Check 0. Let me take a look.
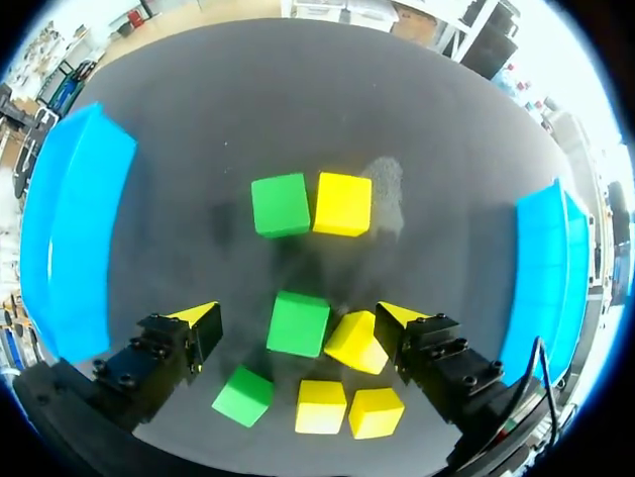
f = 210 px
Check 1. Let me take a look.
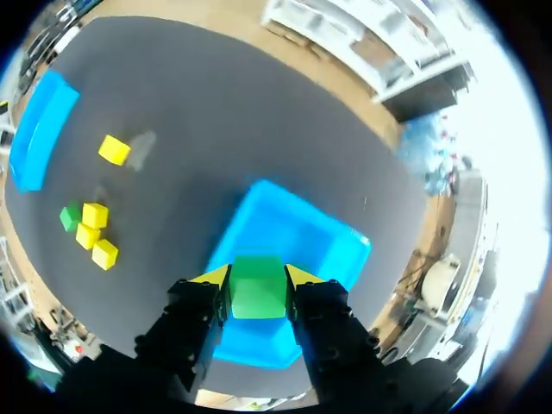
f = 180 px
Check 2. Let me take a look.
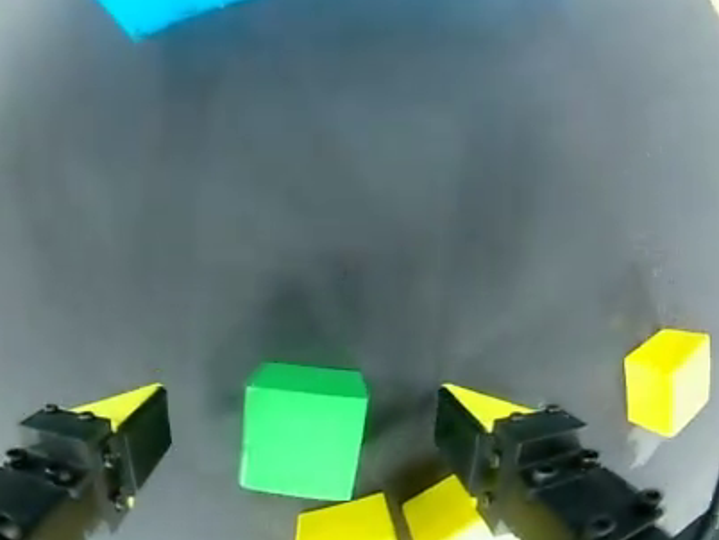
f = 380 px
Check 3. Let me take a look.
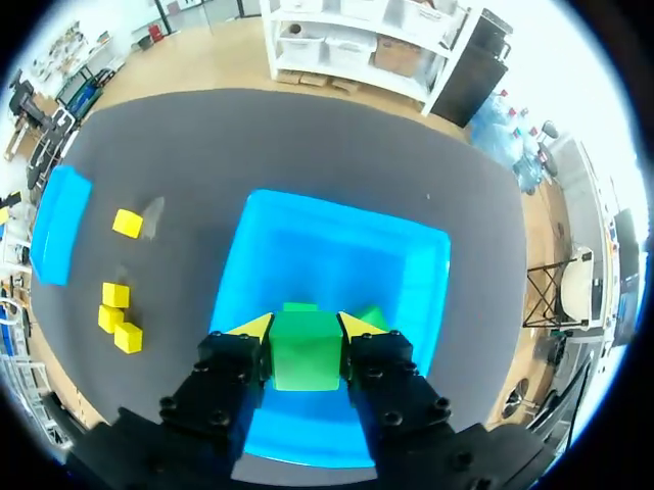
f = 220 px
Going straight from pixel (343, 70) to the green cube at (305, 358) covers 148.1 centimetres.
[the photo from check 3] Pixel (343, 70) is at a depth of 105.1 centimetres.
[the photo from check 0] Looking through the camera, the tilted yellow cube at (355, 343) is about 10.5 centimetres away.
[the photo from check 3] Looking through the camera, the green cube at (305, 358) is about 8.7 centimetres away.
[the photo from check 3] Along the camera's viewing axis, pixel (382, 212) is 23.5 centimetres out.
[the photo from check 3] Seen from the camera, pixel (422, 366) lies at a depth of 13.6 centimetres.
